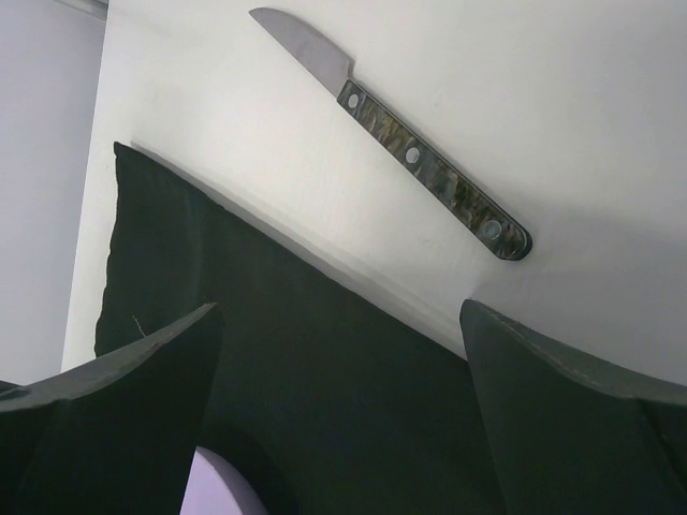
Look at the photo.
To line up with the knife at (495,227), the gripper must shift right.
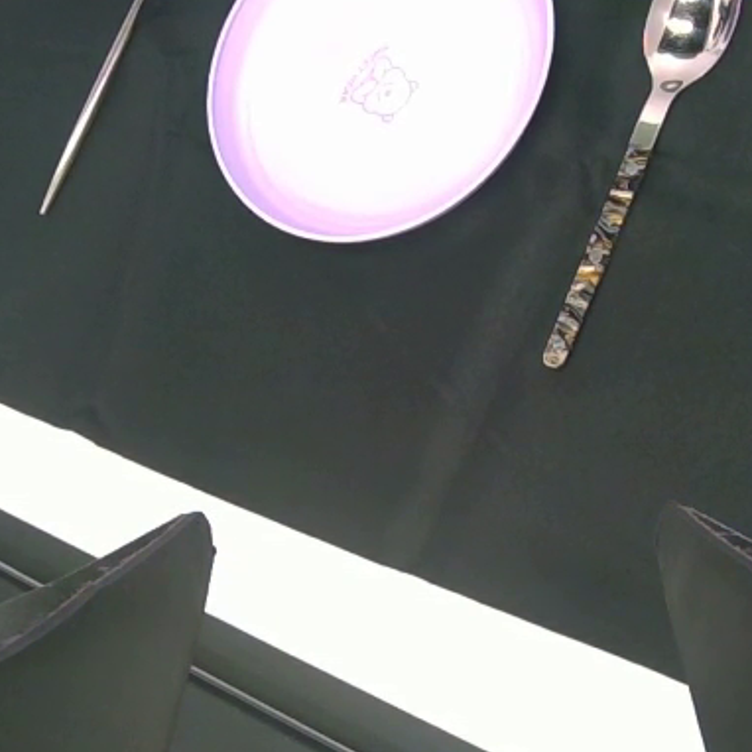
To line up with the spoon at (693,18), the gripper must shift right.
